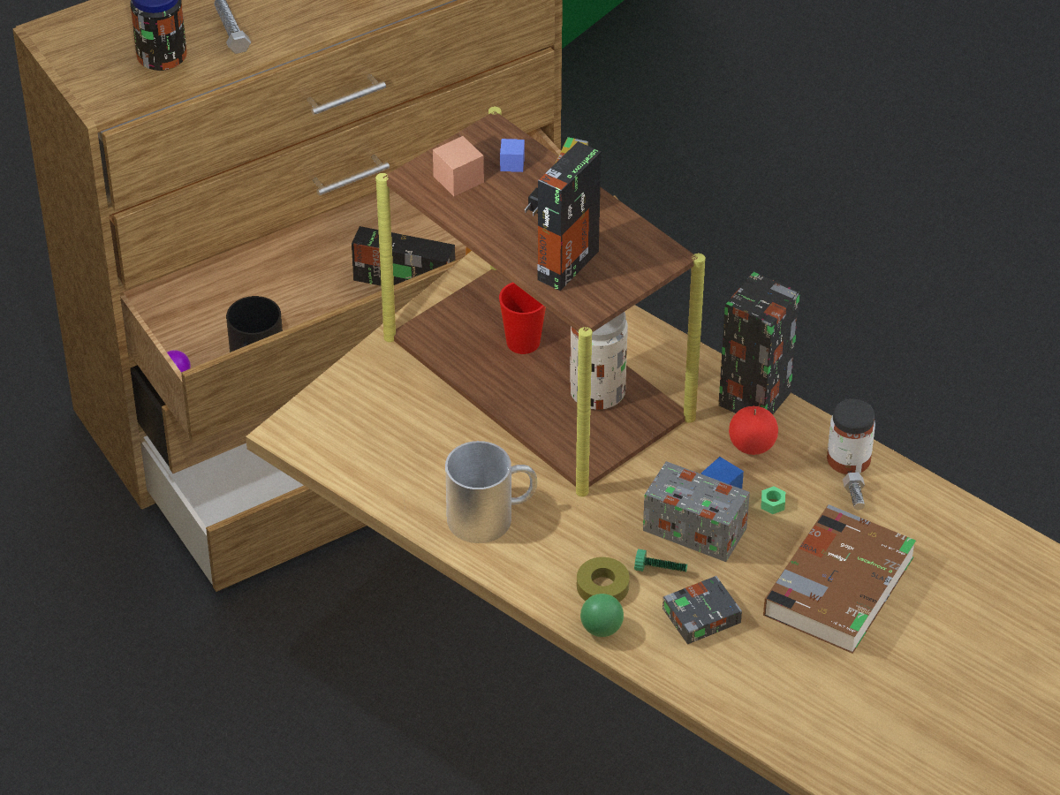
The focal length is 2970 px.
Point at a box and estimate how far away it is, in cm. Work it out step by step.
Location: (758, 344)
Endpoints: (752, 405), (764, 277)
Apparent span = sqrt((764 - 752)**2 + (405 - 277)**2) = 129 px
Real span ~ 18.8 cm
Depth = focal length * real span / apparent span = 2970 * 18.8 / 129 = 432.8 cm
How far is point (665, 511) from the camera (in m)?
3.971
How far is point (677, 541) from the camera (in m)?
4.001
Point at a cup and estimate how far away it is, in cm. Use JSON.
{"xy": [521, 319], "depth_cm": 417.8}
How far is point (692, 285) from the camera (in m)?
3.974
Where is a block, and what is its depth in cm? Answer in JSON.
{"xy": [511, 155], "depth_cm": 404.1}
